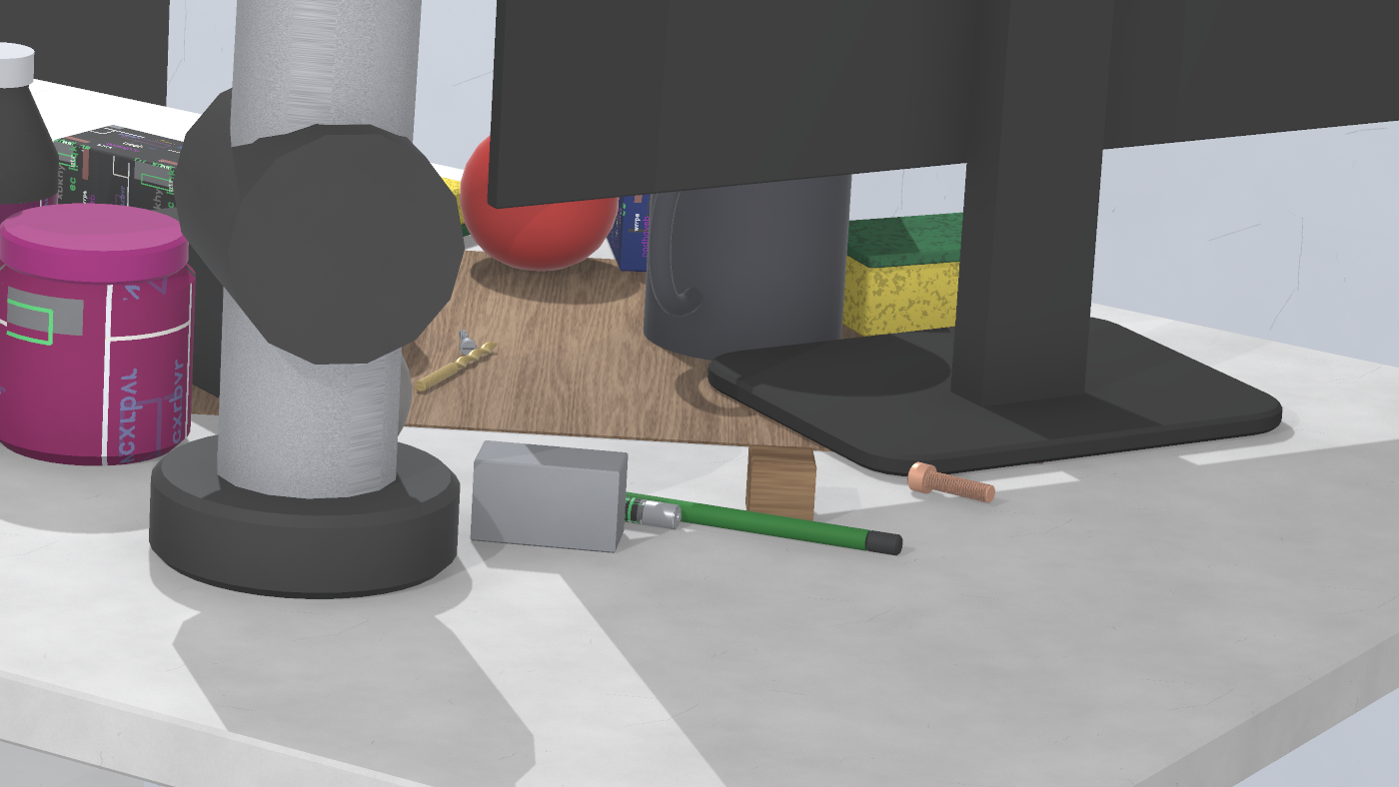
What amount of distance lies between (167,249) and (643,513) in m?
0.23

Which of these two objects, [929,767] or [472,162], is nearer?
[929,767]

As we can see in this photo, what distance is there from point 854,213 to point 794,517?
69.2 centimetres

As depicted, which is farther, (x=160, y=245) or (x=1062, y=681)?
(x=160, y=245)

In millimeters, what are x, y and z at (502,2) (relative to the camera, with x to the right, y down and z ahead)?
(-82, -163, 2615)

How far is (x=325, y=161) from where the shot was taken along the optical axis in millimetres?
2449

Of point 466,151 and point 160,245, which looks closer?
point 160,245

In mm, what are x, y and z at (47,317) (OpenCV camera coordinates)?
(-273, -32, 2625)

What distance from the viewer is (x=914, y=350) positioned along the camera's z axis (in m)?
2.85

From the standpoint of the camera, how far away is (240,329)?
2498mm

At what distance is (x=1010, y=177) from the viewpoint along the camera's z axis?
2.74m

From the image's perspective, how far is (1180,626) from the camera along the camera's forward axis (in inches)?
99.33

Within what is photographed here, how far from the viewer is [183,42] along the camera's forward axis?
3.50 meters

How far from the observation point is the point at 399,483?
2.53 m

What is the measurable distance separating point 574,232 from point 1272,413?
1.190 feet

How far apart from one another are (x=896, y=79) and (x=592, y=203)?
10.38 inches

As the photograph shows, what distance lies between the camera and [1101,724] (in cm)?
240.4

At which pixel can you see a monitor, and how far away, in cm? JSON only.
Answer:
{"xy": [931, 105], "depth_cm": 274.0}
